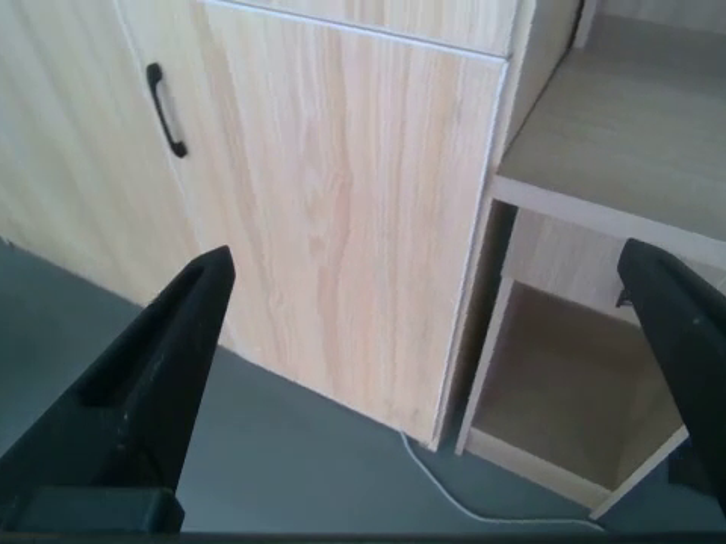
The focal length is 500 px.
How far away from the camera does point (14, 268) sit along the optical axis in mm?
1299

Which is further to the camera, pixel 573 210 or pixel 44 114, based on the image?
pixel 44 114

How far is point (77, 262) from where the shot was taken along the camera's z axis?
114.2 cm

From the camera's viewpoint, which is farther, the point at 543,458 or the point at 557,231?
the point at 543,458

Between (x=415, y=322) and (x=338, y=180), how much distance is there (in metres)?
0.234

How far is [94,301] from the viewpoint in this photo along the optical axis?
1232 millimetres

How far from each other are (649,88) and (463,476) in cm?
74.0

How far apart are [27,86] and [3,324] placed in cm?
69.9

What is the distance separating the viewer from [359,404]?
0.937 meters

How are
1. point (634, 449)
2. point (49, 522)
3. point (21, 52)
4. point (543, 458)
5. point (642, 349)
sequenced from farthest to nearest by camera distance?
1. point (642, 349)
2. point (543, 458)
3. point (634, 449)
4. point (21, 52)
5. point (49, 522)

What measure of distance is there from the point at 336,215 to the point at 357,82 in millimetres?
179

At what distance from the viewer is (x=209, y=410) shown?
1042mm

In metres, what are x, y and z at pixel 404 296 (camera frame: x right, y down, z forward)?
(0.056, 0.036, 0.662)

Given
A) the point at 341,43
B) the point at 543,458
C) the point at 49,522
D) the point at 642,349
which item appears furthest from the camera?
the point at 642,349

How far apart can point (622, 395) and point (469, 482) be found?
33.8 centimetres

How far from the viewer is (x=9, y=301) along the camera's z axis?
123.4 cm

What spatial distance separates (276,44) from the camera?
1.619 feet

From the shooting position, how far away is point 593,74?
602 mm

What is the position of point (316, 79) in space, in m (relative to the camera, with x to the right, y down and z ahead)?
(-0.045, -0.190, 0.497)

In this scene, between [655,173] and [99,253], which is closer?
[655,173]

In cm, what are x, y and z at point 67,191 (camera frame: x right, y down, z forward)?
(-53.6, -14.5, 91.3)

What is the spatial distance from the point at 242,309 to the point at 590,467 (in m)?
0.677

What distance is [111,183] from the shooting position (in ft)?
2.690
